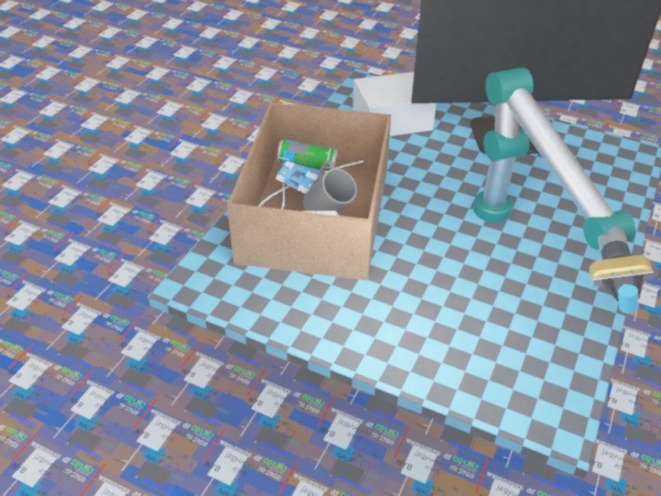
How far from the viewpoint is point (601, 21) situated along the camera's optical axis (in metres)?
1.755

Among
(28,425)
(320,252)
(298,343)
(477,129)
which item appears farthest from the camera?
(28,425)

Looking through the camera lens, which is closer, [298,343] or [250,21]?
[298,343]

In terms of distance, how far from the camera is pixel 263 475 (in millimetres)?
2021

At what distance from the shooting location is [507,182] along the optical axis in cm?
166.0

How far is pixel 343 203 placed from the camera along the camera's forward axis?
1.538 meters

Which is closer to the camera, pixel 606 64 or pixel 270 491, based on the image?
pixel 606 64

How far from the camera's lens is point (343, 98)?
2110mm

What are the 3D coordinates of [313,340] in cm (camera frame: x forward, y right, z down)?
(145.0, -3.4, 18.5)

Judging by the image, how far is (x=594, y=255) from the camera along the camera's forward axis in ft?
5.374

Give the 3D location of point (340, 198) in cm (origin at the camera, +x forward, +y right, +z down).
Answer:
(162.8, 2.1, -11.1)

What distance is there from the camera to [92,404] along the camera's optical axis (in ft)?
7.171

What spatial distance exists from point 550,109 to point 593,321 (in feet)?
7.012

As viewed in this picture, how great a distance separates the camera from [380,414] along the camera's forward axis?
217.2cm

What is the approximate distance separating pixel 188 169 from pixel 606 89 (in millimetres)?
1753

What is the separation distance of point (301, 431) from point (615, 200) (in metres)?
1.082

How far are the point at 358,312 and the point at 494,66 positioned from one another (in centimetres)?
76.2

